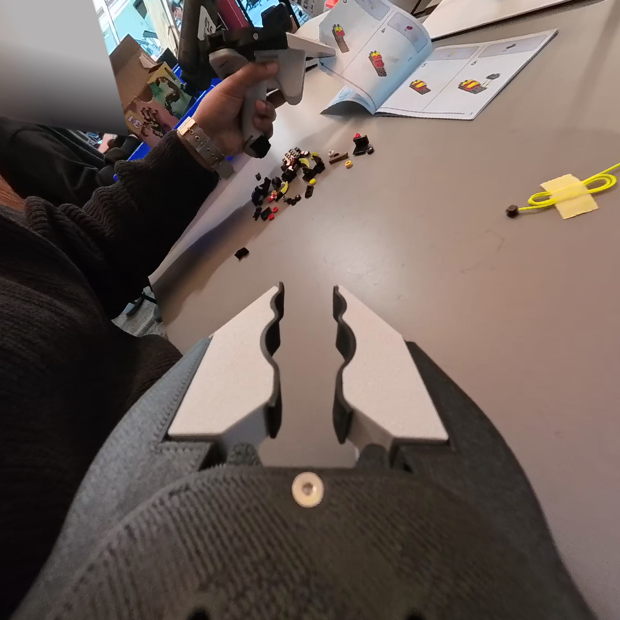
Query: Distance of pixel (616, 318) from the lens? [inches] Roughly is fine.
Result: approximately 5 in
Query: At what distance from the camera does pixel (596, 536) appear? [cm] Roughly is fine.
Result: approximately 10 cm
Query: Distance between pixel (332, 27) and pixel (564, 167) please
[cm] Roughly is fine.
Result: approximately 33 cm
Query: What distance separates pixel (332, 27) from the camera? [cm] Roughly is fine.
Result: approximately 32 cm
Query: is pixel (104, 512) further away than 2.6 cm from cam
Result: yes
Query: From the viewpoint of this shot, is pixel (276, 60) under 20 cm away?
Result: no
